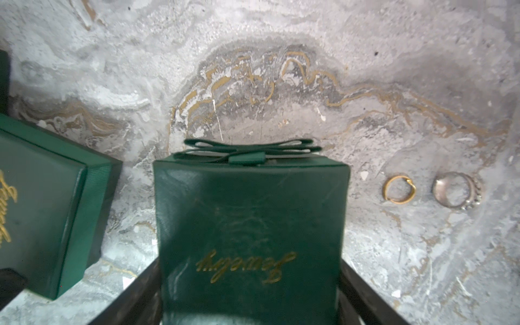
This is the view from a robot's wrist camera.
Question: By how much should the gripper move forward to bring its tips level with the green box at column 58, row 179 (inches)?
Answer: Looks like 0.9in.

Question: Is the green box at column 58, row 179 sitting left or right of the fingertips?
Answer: Hmm, left.

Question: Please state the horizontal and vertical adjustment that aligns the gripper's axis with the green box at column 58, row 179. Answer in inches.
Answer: It's 4.3in left and 1.3in up.

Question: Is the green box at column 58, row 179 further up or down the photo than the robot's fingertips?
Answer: The green box at column 58, row 179 is further up in the photo.

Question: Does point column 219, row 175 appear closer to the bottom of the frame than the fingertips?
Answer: No.

